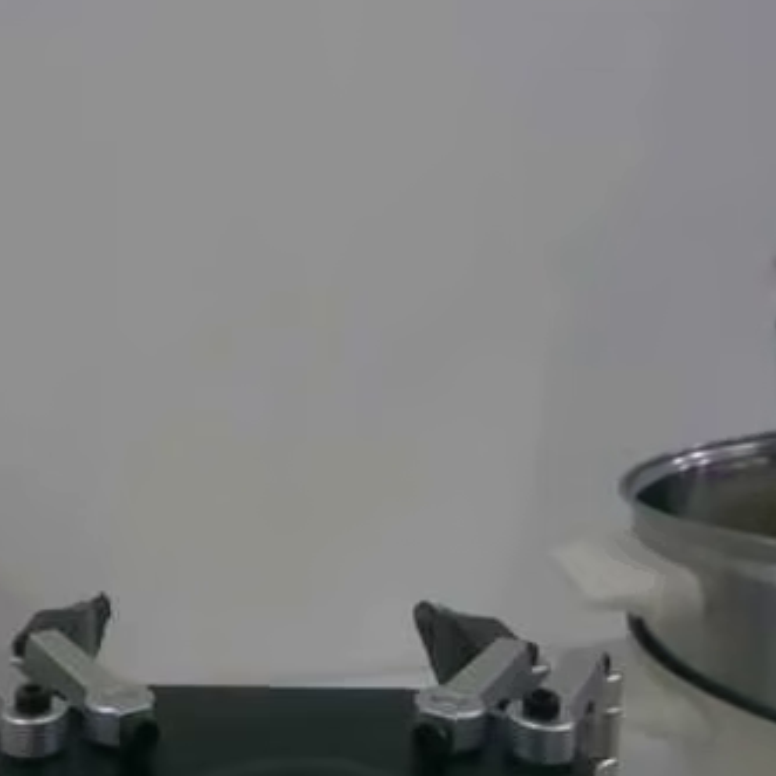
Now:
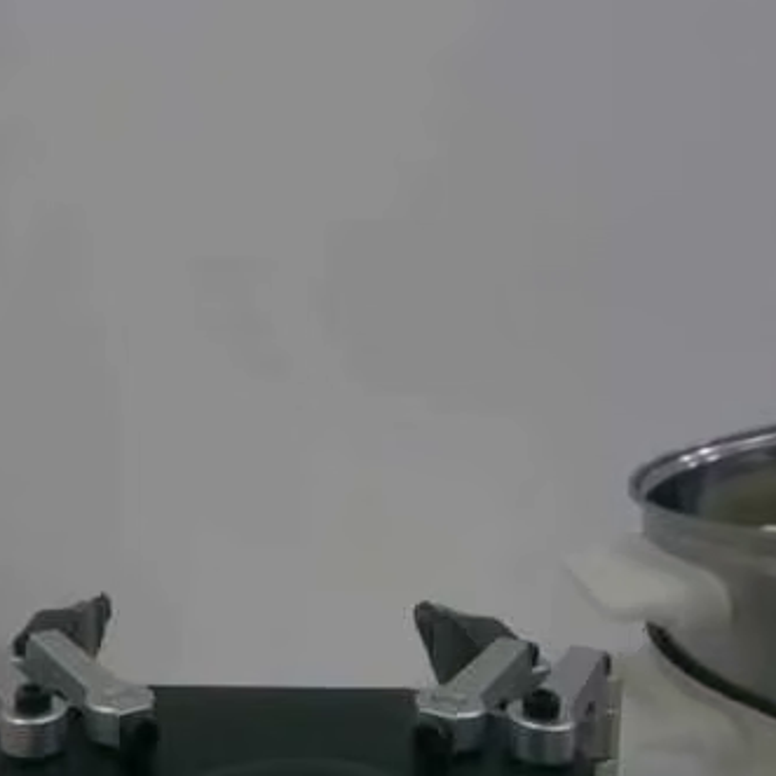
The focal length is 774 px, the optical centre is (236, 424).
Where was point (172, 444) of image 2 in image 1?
[185, 418]
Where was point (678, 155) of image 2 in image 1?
[700, 161]
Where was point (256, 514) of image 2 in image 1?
[264, 491]
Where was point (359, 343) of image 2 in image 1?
[374, 330]
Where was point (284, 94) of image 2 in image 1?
[314, 81]
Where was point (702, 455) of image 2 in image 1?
[694, 459]
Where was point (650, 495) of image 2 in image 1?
[639, 495]
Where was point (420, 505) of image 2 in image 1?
[424, 491]
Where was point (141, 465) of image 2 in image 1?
[155, 437]
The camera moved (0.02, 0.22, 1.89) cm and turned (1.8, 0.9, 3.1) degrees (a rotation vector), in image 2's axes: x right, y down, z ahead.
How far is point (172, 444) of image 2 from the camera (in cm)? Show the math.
In image 1: (185, 418)
Lens distortion: small
Corrected for the turn = (185, 418) rotated by (-1.8, -0.9, -3.1) degrees = (173, 445)
Parallax in x = 173 - 172 = 1 px, too small to triangulate
Depth ≈ 70.7 cm
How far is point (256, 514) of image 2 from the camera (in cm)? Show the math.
In image 1: (264, 491)
Lens distortion: small
Corrected for the turn = (264, 491) rotated by (-1.8, -0.9, -3.1) degrees = (256, 514)
Parallax in x = 256 - 256 = 0 px, too small to triangulate
Depth ≈ 70.5 cm
